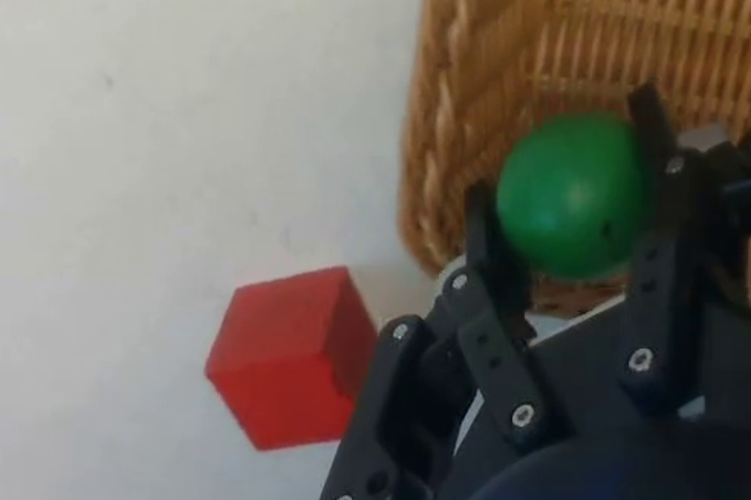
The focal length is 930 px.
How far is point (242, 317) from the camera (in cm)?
36.8
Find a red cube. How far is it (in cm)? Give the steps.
Location: (295, 341)
Opposite edges: (276, 281), (310, 442)
Size in pixels = √((310 - 276)² + (442 - 281)²) = 165 px
Physical size ≈ 6.6 cm
Depth = focal length · physical size / size in pixels = 930 · 6.6 / 165 = 37.2 cm
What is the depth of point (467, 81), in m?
0.256
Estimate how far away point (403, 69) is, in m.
0.317
